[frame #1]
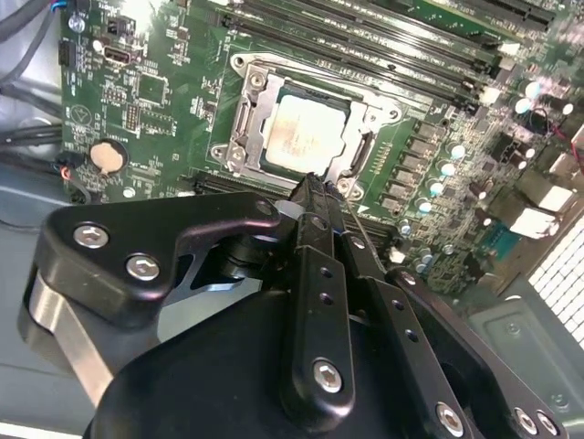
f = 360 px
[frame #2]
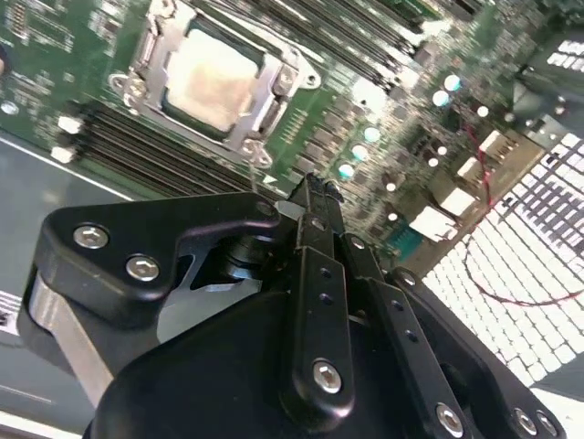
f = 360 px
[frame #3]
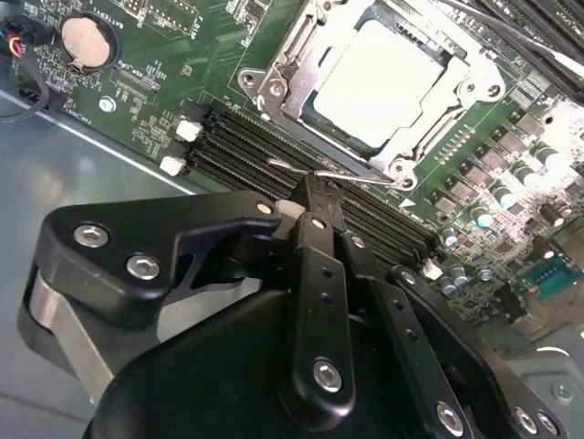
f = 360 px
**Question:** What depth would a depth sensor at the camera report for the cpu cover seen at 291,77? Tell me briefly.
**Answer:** About 15.6 cm from the camera.

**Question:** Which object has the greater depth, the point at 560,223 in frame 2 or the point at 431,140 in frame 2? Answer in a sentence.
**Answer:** The more distant is the point at 431,140 in frame 2.

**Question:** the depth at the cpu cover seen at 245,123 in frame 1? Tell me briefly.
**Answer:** 21.2 cm or so.

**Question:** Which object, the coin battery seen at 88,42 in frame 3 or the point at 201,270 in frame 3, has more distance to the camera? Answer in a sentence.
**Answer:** My answer is the coin battery seen at 88,42 in frame 3.

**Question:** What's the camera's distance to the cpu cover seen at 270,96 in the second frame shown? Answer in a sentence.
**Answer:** Its depth is about 19.9 cm.

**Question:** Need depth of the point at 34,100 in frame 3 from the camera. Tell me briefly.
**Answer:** About 16.4 cm from the camera.

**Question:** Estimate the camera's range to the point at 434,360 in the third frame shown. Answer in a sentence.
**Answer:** That's 7.9 cm.

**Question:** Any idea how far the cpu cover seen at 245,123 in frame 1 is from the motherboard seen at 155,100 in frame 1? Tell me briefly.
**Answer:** approx 5.4 cm

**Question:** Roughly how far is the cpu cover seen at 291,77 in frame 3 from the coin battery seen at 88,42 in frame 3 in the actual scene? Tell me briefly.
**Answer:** Best guess: 8.7 cm.

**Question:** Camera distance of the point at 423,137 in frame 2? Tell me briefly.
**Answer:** Roughly 21.3 cm from the viewpoint.

